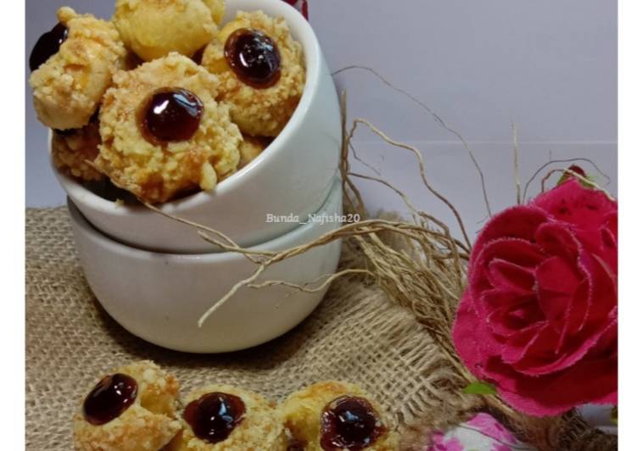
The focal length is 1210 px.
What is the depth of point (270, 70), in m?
0.374
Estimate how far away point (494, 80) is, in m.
0.399
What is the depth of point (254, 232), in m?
0.374
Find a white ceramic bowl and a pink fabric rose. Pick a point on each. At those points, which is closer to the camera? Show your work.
White ceramic bowl: pixel (200, 285), depth: about 37.4 cm
Pink fabric rose: pixel (544, 302), depth: about 30.4 cm
Comparison: 30.4 < 37.4
Closer to the camera: pink fabric rose
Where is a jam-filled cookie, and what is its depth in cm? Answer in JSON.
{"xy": [166, 130], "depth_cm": 35.2}
